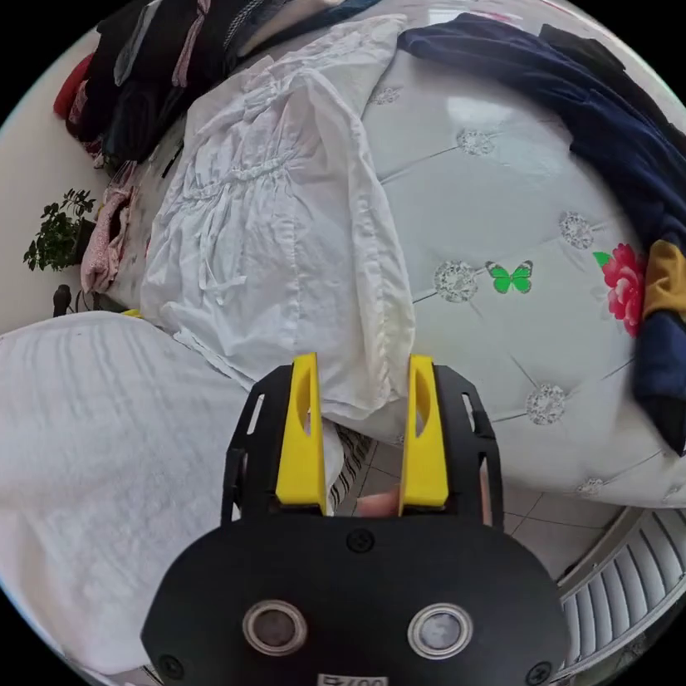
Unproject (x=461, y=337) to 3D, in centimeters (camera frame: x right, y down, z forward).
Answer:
(10.6, -0.6, 19.3)

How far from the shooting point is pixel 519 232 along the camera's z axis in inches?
6.49

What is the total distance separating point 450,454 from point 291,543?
5.3cm

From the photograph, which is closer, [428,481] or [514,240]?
[428,481]

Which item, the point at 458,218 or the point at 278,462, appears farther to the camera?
the point at 458,218

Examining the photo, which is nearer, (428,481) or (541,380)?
(428,481)

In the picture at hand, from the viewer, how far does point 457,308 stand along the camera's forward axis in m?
0.194

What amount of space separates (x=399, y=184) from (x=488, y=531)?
271 millimetres

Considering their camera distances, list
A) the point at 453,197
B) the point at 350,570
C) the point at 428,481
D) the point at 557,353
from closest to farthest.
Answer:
the point at 350,570 → the point at 428,481 → the point at 557,353 → the point at 453,197

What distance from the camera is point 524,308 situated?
16.8 centimetres

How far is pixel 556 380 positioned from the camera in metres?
0.154

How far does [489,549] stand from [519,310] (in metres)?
0.198

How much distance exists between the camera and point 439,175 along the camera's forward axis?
19.0 cm

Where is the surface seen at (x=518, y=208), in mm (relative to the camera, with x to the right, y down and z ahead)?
(163, -130, 162)

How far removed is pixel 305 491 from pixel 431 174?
273mm

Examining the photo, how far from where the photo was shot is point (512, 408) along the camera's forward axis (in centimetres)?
17.3

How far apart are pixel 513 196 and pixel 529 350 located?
14.8cm

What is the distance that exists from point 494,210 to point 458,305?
0.102 metres

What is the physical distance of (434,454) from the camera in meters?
0.065

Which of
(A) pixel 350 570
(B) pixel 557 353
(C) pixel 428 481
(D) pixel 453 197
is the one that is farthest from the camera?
(D) pixel 453 197

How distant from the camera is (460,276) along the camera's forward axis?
7.53 inches

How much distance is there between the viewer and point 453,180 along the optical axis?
18.5 centimetres

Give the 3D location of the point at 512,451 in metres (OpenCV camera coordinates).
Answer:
(0.163, 0.102, 0.173)
